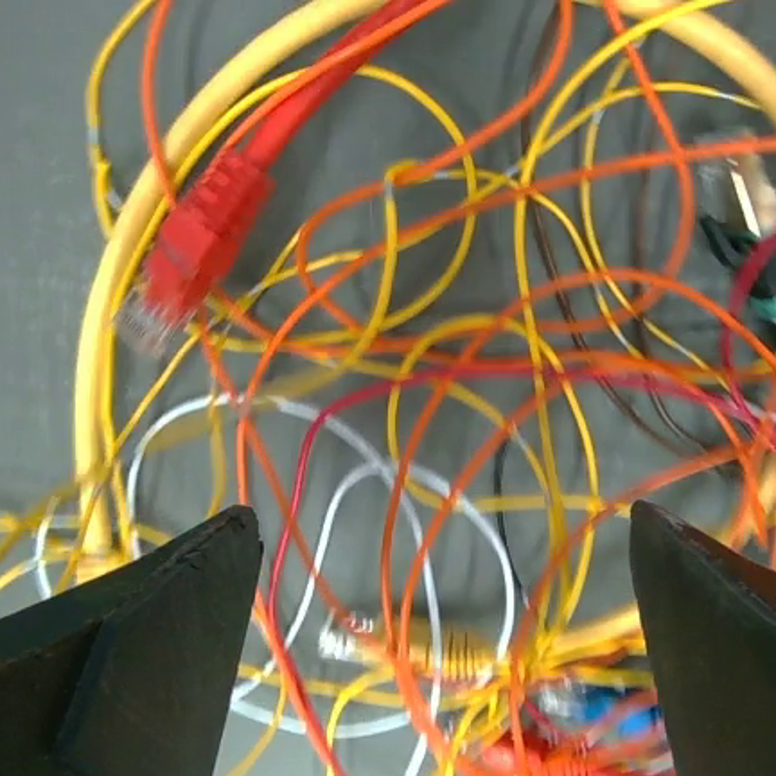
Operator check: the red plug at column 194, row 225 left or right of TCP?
The red plug at column 194, row 225? left.
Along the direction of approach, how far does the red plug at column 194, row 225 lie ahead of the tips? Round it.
3 cm.
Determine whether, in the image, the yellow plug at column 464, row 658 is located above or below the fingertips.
In the image, the yellow plug at column 464, row 658 is below the fingertips.
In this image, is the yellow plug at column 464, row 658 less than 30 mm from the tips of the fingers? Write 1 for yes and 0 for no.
0
